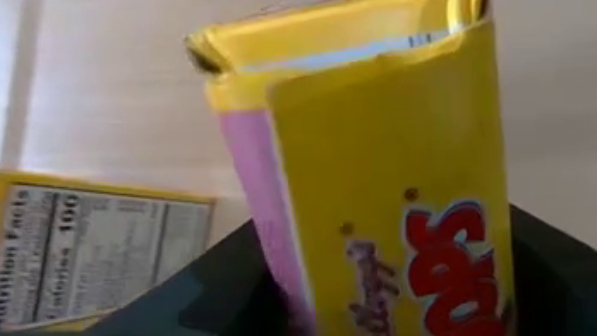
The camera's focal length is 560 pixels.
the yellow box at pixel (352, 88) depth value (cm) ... 6
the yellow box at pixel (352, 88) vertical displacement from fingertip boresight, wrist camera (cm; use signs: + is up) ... +4
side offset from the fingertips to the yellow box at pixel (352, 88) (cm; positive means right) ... -1
